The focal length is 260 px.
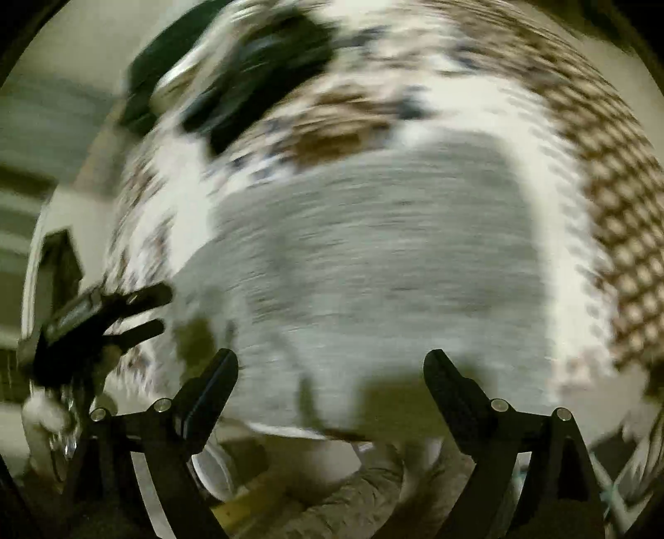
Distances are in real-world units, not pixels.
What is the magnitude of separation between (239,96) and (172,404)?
440mm

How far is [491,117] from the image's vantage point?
18.6 centimetres

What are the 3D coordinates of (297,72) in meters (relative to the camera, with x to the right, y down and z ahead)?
(-0.052, -0.338, 0.313)

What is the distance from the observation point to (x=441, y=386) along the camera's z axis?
3.36 inches

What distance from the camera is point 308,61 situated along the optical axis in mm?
305

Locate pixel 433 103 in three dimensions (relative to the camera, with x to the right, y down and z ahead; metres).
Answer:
(0.115, -0.198, 0.219)

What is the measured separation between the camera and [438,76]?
8.51 inches

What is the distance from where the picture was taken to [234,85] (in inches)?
12.09

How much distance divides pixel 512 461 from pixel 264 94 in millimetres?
478

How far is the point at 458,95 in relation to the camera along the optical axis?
0.204 metres

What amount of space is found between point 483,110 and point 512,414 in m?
0.280

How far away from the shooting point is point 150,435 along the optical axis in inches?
1.94

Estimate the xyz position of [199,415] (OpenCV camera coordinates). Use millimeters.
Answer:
(-43, 45, 69)

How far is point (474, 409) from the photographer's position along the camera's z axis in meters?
0.065

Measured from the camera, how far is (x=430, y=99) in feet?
0.724

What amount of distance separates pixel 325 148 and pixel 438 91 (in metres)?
0.156
